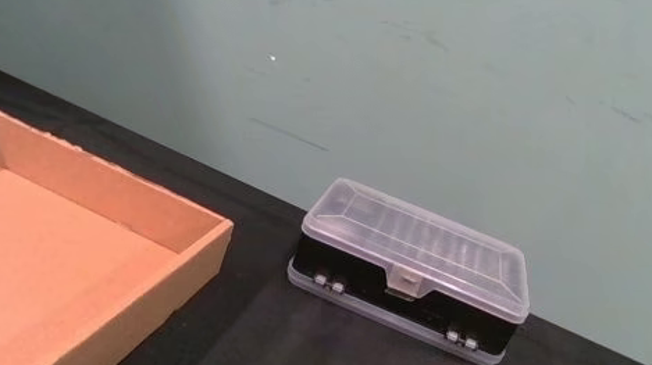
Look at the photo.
Measured along its longest side, the box @ column 402, row 265 is about 15.0 cm.
The depth of the box @ column 402, row 265 is 34.7 cm.
